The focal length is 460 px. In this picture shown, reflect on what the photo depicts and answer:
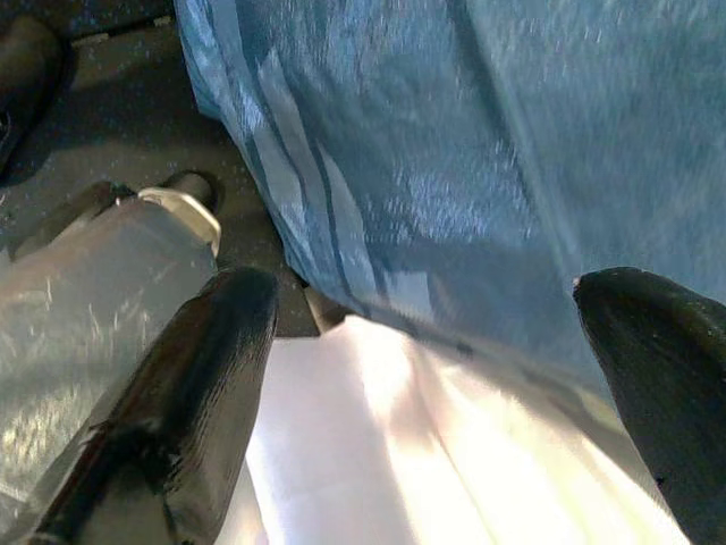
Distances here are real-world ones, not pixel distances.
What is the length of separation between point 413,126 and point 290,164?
15.4 centimetres

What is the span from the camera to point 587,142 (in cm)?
13.2

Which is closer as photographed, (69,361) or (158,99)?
(69,361)

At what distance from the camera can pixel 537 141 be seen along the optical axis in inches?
5.64

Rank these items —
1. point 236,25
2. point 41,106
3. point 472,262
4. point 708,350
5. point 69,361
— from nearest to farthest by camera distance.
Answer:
point 708,350 → point 69,361 → point 472,262 → point 236,25 → point 41,106

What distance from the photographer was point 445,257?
22.0cm

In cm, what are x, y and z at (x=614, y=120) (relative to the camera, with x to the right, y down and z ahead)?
(6.8, -4.0, 12.4)

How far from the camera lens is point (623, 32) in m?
0.112

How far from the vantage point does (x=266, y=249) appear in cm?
64.5

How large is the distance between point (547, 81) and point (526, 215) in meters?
0.048

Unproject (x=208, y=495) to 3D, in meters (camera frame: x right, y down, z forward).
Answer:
(-0.023, 0.033, 0.067)

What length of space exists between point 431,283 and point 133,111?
1.639ft

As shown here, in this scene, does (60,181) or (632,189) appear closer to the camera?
(632,189)

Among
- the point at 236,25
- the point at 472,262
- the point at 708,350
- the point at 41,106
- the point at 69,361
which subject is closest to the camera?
the point at 708,350

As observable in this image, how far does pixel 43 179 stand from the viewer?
56.0cm

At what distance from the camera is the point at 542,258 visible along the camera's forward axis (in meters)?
0.170

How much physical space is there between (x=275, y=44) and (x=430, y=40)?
11.6 cm

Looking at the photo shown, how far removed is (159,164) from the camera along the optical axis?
586 millimetres

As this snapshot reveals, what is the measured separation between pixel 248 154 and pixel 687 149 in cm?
32.6

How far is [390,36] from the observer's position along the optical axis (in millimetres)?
167

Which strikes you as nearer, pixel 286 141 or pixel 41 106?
pixel 286 141

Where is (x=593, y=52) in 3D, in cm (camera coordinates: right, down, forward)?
(6.0, -5.6, 11.9)

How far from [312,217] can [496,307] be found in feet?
0.573
